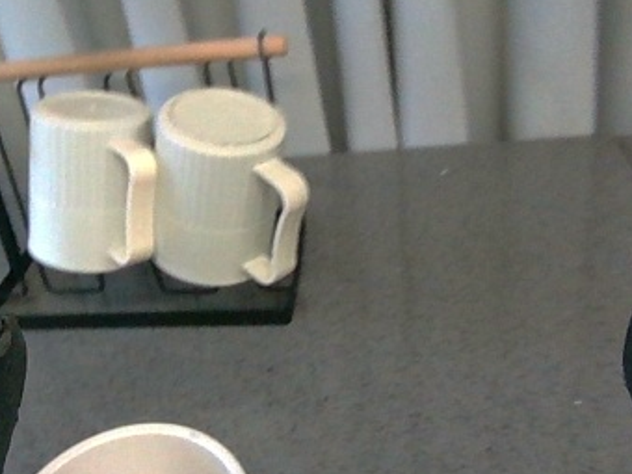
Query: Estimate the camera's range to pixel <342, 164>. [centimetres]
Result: 70.5 cm
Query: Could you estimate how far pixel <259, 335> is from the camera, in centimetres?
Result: 50.0 cm
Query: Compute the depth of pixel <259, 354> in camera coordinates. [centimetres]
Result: 48.3 cm
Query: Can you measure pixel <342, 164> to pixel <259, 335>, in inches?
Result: 10.0 in
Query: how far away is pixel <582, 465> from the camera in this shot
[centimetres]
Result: 38.9 cm
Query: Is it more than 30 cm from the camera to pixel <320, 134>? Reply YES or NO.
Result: YES
